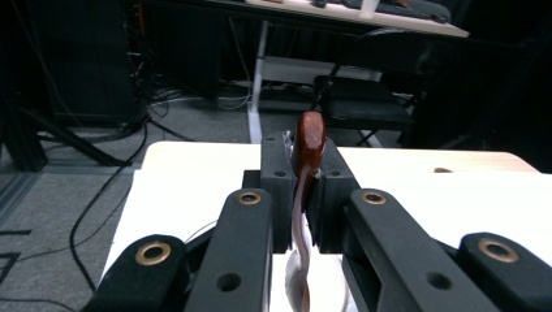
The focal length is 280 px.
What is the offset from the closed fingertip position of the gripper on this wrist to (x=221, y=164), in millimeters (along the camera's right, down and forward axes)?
(-99, 12, 357)

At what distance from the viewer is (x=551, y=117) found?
3.538 ft

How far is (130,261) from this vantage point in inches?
2.20

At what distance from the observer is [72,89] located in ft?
4.29

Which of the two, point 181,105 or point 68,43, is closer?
point 68,43

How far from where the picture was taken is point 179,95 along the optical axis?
191.4 centimetres

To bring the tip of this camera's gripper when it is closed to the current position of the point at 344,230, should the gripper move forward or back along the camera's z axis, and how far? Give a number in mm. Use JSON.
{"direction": "back", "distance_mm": 29}

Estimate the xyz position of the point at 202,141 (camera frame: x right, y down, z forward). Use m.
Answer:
(-0.412, -0.085, 1.584)

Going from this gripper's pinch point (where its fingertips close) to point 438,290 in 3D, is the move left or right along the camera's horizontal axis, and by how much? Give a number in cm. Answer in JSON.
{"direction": "right", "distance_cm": 1.7}

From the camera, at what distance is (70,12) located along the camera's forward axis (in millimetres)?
1133

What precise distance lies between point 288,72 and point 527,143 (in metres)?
1.20

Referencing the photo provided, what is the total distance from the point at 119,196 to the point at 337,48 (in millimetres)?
1665

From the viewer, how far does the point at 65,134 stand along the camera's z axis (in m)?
1.20

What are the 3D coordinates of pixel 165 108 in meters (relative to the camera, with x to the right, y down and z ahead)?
(-0.701, -0.304, 1.795)

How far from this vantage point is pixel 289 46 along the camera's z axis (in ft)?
6.21

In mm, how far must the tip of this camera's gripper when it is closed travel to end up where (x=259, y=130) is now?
1580

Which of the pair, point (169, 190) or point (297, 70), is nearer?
point (169, 190)

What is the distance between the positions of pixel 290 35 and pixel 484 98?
115.5cm

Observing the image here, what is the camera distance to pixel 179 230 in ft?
1.08

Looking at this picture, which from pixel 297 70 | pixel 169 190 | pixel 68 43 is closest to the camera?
pixel 169 190

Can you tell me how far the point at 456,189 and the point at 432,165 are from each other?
93mm

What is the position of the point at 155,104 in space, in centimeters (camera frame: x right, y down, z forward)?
(-77.1, -33.1, 180.3)

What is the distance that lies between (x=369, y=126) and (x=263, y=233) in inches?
46.63

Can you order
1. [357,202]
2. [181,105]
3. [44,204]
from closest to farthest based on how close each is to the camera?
1. [357,202]
2. [44,204]
3. [181,105]

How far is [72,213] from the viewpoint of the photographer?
1090 mm

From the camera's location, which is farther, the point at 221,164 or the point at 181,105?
the point at 181,105

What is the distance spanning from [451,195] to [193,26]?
59.01 inches
